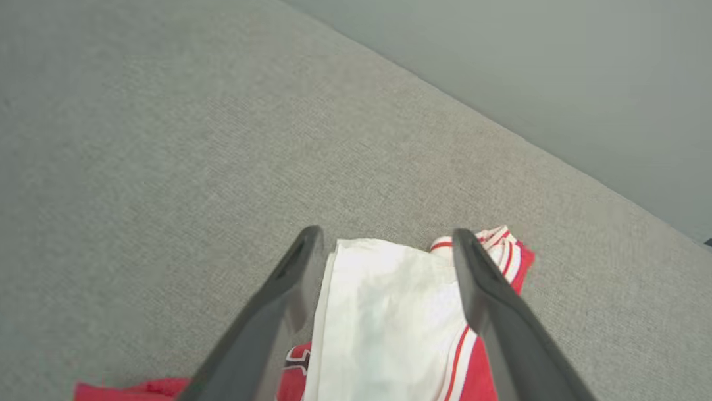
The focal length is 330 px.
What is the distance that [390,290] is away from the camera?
0.214 meters

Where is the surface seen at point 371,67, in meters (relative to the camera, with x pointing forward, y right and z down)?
(0.333, 0.016, -0.137)

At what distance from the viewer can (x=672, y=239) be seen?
0.299 metres

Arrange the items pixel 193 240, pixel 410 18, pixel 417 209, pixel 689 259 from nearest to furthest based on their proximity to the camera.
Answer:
1. pixel 193 240
2. pixel 417 209
3. pixel 689 259
4. pixel 410 18

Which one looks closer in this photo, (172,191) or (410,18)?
(172,191)

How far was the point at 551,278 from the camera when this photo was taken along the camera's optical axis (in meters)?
0.254

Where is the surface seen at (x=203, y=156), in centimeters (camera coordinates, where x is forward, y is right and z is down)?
(25.6, -11.8, -3.4)

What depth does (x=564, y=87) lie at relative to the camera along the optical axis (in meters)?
0.451

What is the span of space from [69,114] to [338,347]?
274 millimetres

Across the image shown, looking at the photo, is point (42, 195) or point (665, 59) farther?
point (665, 59)

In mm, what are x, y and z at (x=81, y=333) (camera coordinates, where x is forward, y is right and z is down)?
(204, -172, 83)

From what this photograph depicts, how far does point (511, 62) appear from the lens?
469 mm

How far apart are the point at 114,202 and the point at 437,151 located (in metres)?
0.258

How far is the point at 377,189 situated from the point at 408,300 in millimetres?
94

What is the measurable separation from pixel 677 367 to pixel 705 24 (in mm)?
349

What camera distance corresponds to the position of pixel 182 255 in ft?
0.741

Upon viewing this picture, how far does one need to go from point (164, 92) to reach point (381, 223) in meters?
0.211

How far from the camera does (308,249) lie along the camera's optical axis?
96mm

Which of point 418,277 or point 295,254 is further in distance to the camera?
point 418,277

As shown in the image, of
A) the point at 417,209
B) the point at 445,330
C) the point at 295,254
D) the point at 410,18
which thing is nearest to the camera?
the point at 295,254

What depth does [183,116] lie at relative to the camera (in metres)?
0.269

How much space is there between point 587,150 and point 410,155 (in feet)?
1.303

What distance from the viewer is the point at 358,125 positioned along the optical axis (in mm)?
291
